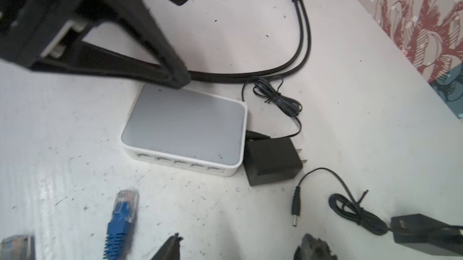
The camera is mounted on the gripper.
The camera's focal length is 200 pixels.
The white switch stays where it is. Does the loose barrel plug at (295, 208) need to be moved left or right to reach it?
Left.
Is the gripper's aim off from the black power adapter by more than 0.014 m?
Yes.
Horizontally in the photo, is the path from the grey plug at (14, 250) to the loose barrel plug at (295, 208) to the right or to the left?
Right.
camera-relative depth of the grey plug at (14, 250) versus the loose barrel plug at (295, 208): farther or closer?
Closer.
